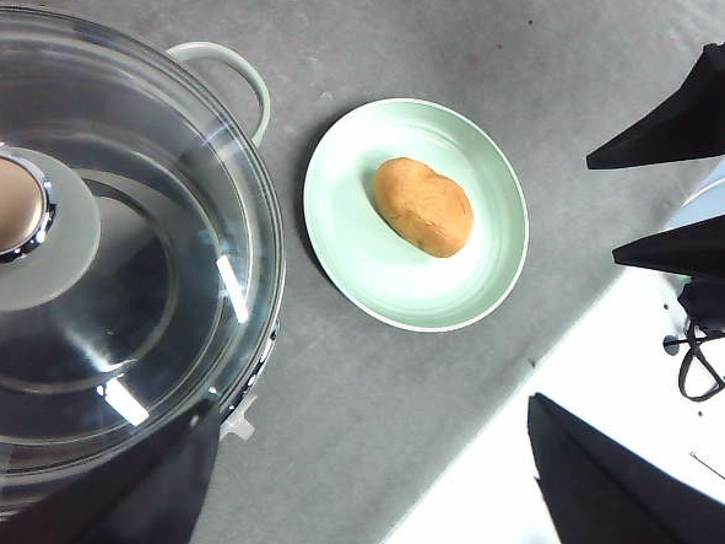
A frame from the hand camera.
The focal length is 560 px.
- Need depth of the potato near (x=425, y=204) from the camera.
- The potato near (x=425, y=204) is at a depth of 44.0 cm.
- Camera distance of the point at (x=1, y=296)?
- The z-distance from the camera to the point at (x=1, y=296) is 23.0 cm.
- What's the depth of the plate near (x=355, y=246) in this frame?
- The picture puts the plate near (x=355, y=246) at a depth of 46.6 cm.
